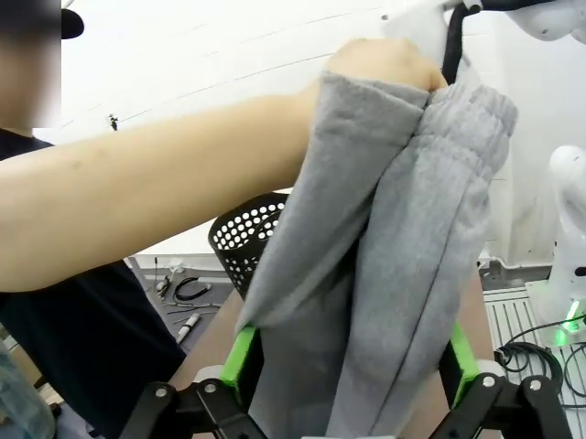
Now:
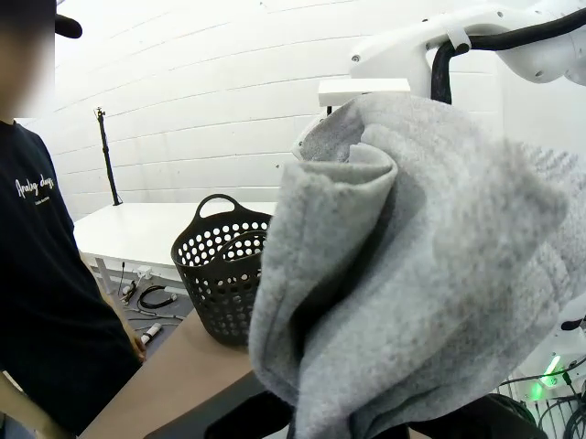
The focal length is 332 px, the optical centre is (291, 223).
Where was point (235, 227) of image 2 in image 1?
[263, 209]
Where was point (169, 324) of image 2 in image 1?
[207, 312]
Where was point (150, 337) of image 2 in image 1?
[190, 327]
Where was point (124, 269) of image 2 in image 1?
[157, 265]
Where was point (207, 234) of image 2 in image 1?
[238, 219]
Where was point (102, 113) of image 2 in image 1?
[114, 120]
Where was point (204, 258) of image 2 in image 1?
[238, 241]
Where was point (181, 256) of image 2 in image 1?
[217, 242]
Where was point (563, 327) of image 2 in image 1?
[577, 273]
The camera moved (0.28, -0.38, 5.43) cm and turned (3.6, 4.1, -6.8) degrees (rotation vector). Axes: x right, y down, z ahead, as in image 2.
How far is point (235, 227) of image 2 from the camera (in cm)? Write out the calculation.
Match in image 1: (263, 209)
Lens distortion: small
Corrected for the turn = (263, 209) rotated by (-3.6, -4.1, 6.8) degrees = (240, 225)
Disparity in x = 240 - 235 = 5 px, too small to triangulate
Estimated depth ≈ 79.5 cm
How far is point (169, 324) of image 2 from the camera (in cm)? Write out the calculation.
Match in image 1: (207, 312)
Lens distortion: too large to triangulate
Estimated depth ≈ 203.8 cm
